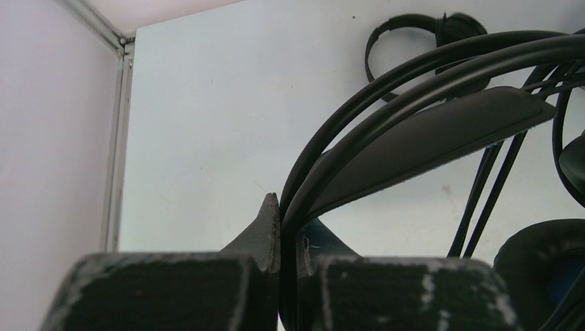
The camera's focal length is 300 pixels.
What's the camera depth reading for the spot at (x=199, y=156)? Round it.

The spot at (x=199, y=156) sits about 49 centimeters away.

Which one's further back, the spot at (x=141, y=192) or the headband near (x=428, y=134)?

The spot at (x=141, y=192) lies farther out.

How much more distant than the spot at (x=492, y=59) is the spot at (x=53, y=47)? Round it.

by 42 centimeters

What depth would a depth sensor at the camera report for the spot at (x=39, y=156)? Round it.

Its depth is about 44 centimeters.

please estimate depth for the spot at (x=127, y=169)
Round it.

Depth: 51 centimeters.

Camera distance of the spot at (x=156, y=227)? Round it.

Depth: 46 centimeters.

